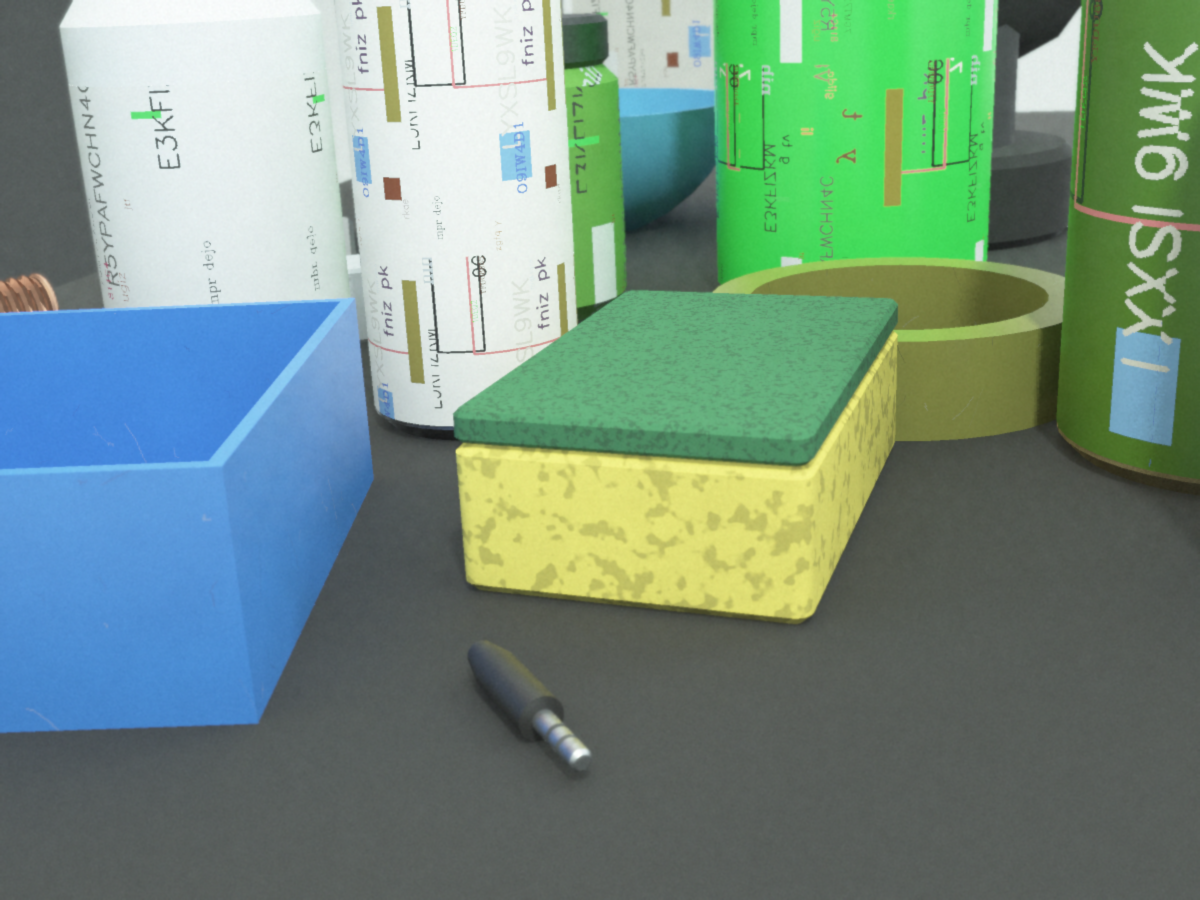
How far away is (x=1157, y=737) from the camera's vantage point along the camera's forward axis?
0.667 ft

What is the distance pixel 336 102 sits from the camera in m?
4.480

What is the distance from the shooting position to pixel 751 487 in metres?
0.235

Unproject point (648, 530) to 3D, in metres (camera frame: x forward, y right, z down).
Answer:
(0.245, 0.008, 0.014)

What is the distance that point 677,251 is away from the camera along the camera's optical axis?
0.563 meters

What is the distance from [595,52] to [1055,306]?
0.169 m

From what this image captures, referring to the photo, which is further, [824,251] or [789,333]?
[824,251]

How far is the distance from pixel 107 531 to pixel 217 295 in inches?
6.52

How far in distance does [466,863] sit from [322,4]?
14.842 feet

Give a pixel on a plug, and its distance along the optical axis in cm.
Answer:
[525, 702], 20.8 cm

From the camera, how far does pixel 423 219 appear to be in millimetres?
327

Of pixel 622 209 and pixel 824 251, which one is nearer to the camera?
pixel 824 251

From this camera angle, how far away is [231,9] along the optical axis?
348 mm

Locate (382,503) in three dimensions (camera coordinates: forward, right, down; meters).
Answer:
(0.308, -0.047, 0.012)

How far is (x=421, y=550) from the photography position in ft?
0.925

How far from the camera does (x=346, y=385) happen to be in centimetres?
29.7

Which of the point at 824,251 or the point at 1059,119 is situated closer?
the point at 824,251

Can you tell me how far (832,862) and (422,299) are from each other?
19.1 cm
